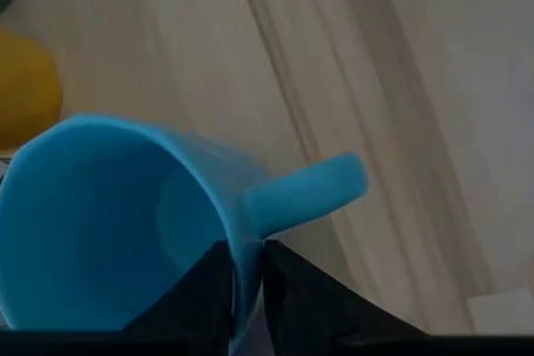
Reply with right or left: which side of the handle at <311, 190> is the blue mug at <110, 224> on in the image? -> left
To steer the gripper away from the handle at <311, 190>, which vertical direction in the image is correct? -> down
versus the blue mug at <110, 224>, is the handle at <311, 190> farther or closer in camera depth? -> closer
